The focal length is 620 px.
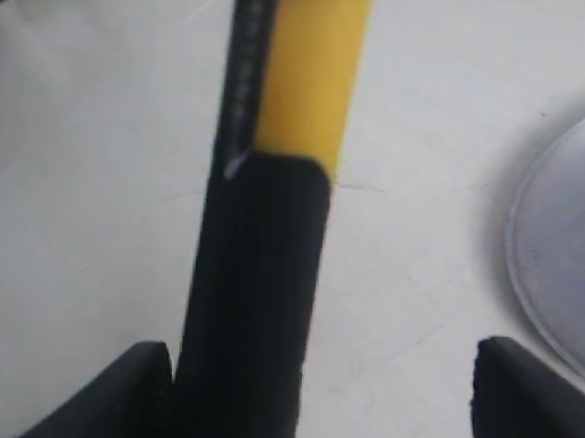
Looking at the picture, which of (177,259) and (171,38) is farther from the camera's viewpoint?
(171,38)

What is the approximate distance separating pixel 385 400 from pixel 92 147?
41.5 cm

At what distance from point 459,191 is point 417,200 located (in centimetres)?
2.6

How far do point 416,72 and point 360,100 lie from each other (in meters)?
0.046

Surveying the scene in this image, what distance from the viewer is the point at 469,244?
0.349 metres

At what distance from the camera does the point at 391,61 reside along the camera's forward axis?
0.485m

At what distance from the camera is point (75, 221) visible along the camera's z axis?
1.807ft

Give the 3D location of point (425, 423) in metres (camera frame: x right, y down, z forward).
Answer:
(0.064, 0.098, 0.299)

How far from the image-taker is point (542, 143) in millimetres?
370

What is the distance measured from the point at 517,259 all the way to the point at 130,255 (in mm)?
294

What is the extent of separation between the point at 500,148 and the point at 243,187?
12.95 inches

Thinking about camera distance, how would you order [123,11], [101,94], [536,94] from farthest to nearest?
1. [123,11]
2. [101,94]
3. [536,94]

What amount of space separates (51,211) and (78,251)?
0.266 feet

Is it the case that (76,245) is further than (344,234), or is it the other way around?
(76,245)

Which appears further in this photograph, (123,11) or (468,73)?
(123,11)

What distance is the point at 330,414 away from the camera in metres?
0.324

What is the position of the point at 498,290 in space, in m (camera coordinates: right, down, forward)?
(0.108, 0.038, 0.323)

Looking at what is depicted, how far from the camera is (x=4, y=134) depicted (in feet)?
2.366

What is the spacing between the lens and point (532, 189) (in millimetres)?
336

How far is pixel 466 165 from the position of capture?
1.264ft

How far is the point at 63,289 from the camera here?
498mm

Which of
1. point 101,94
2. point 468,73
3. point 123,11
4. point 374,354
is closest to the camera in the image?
point 374,354

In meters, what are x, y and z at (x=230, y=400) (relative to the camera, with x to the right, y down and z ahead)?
(-0.009, 0.026, 0.090)
